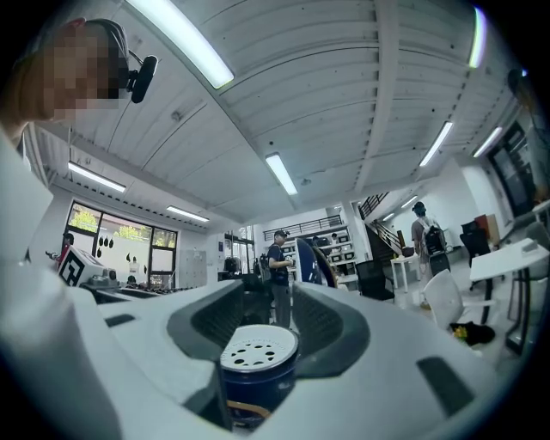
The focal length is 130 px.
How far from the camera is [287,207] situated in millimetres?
3953

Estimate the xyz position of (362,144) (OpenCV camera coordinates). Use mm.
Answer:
(1659, -1310, 1806)

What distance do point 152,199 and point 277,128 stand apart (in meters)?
3.293

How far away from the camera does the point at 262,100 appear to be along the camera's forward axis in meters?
1.180

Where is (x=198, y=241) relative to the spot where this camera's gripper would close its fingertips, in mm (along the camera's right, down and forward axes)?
(-2706, 845, 4621)

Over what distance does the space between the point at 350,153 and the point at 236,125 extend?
202.7 centimetres

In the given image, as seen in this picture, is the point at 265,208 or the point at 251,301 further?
the point at 265,208

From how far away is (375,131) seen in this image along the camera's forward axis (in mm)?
1417

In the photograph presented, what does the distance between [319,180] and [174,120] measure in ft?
9.338

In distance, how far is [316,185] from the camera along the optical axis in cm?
296.8

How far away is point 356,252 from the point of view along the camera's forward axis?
2659 mm

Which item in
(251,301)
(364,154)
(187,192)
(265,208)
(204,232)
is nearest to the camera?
(251,301)

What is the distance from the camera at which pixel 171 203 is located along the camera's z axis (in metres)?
2.850

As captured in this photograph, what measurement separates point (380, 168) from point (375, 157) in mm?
835

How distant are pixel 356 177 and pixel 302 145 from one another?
1.843 meters

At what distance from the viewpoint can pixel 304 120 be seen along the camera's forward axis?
145.2cm

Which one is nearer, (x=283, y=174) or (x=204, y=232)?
(x=283, y=174)

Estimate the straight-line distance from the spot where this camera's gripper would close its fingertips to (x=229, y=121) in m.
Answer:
1.585

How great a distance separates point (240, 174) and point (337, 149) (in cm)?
181.5

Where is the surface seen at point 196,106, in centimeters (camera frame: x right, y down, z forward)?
(-81.7, -128.2, 109.1)

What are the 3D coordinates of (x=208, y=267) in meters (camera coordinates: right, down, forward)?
(-2.399, 1.961, 4.798)

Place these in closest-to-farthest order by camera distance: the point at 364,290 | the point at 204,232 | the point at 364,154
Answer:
the point at 364,290
the point at 364,154
the point at 204,232

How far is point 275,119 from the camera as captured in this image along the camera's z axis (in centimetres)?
141.6

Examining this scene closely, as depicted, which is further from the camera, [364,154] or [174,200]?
[174,200]

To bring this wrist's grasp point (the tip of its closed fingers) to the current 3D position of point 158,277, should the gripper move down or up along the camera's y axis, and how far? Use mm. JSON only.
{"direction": "down", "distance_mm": 1796}

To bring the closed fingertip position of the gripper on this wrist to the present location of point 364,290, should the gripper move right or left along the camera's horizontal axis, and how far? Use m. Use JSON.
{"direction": "right", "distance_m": 1.559}

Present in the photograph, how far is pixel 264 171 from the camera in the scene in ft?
7.703
